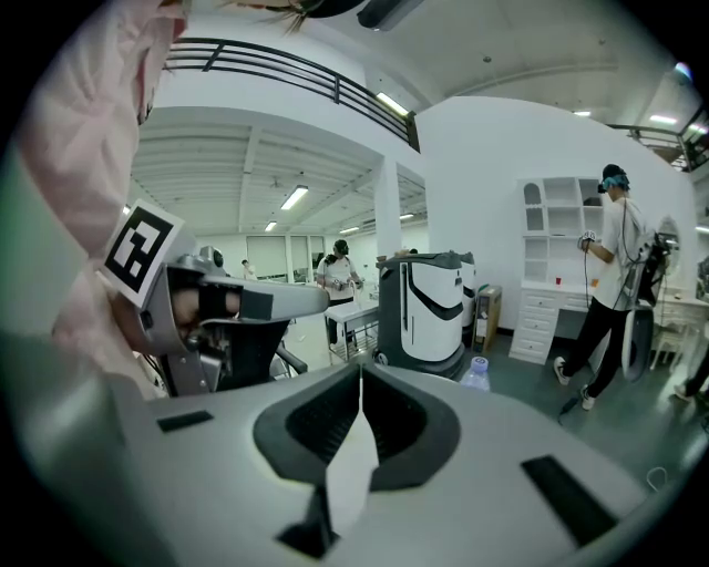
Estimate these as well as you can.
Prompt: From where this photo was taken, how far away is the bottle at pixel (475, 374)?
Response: about 0.25 m

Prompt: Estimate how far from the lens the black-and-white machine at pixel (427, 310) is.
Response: about 1.16 m

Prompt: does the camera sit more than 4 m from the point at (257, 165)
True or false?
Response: false

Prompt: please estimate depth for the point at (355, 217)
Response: about 5.50 m

